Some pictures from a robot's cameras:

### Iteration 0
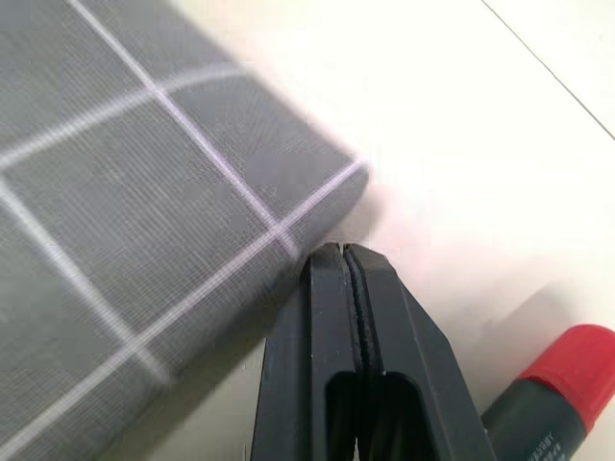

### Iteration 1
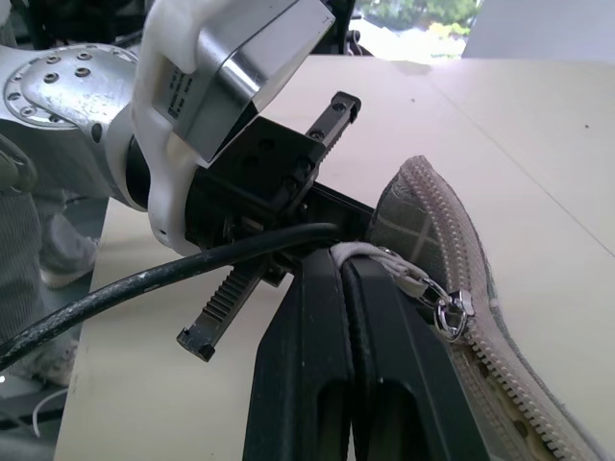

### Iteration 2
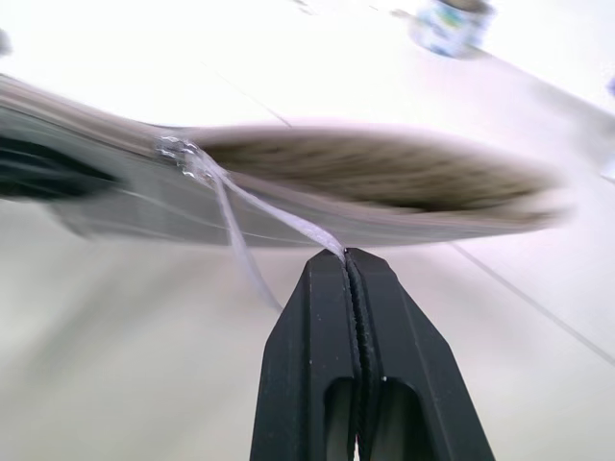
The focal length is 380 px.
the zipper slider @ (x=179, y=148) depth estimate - 9.7 cm.
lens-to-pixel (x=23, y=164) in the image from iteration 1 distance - 15.9 cm.
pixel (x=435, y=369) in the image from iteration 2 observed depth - 6.0 cm.
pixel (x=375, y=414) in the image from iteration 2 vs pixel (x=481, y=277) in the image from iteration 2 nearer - Pixel (x=375, y=414) in the image from iteration 2.
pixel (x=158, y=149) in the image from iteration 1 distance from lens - 11.5 cm.
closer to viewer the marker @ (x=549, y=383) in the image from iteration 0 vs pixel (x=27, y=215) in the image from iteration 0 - Pixel (x=27, y=215) in the image from iteration 0.
